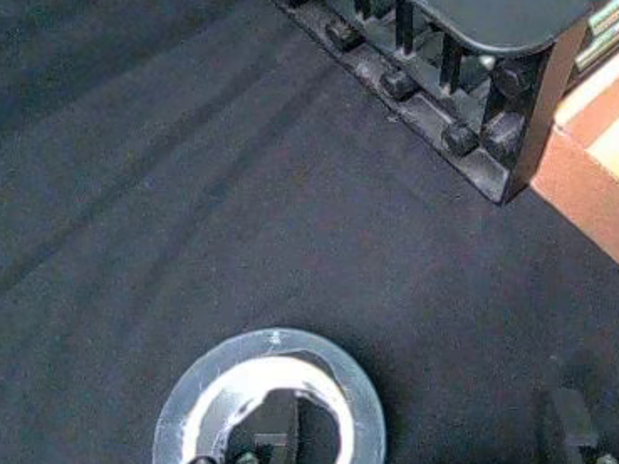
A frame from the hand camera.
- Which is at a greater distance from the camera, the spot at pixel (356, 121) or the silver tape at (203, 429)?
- Looks like the spot at pixel (356, 121).
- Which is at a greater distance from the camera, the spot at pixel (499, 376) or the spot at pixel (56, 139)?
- Looks like the spot at pixel (56, 139).
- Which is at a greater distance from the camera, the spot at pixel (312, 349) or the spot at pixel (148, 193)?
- Looks like the spot at pixel (148, 193).
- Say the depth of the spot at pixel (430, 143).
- Its depth is about 0.231 m.
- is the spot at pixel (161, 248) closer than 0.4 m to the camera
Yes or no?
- yes
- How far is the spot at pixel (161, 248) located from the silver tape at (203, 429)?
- About 0.069 m.
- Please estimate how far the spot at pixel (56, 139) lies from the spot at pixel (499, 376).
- Estimated: 0.179 m.
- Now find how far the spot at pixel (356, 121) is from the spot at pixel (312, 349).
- About 0.095 m apart.
